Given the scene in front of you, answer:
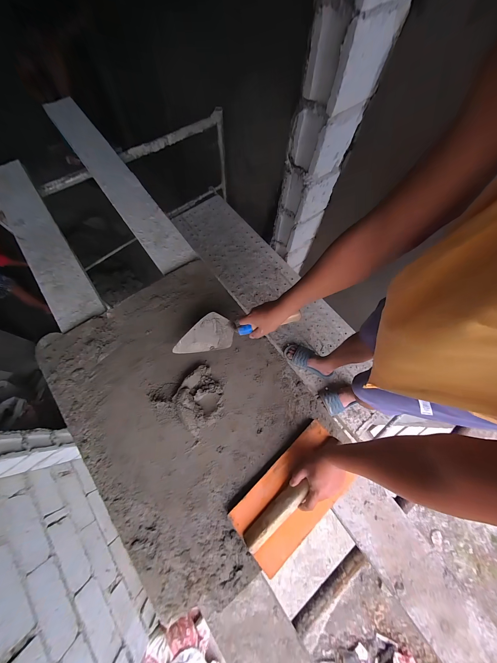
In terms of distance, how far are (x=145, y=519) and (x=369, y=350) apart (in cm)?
82.7

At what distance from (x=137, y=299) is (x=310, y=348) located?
0.89m

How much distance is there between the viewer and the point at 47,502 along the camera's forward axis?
153.1 cm

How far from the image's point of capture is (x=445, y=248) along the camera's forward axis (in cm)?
24.2

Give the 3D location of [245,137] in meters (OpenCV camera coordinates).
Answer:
(-0.017, -1.296, 1.526)

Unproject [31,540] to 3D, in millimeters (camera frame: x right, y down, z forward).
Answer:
(-1250, 1207, 1315)

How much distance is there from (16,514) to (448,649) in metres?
2.01

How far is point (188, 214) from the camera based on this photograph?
61.03 inches

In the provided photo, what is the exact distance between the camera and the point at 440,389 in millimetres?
279

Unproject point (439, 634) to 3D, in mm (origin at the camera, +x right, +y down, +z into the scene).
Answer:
(441, 701, 528)

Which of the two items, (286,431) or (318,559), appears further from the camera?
(318,559)

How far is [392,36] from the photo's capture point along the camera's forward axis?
0.63 metres

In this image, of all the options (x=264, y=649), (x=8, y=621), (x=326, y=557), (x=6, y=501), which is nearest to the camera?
(x=264, y=649)

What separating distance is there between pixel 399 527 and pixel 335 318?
36.09 inches

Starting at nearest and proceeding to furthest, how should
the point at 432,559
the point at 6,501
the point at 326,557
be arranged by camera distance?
the point at 432,559, the point at 6,501, the point at 326,557

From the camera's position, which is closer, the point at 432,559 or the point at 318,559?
the point at 432,559

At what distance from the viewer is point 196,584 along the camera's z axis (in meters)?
0.53

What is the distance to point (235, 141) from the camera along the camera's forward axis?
1534 millimetres

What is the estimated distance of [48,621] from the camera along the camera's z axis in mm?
1135

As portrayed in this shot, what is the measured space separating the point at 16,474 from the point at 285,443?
6.120 feet

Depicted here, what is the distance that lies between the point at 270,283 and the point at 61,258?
994 mm

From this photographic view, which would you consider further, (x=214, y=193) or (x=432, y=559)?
(x=214, y=193)

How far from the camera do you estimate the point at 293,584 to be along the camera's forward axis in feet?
5.85
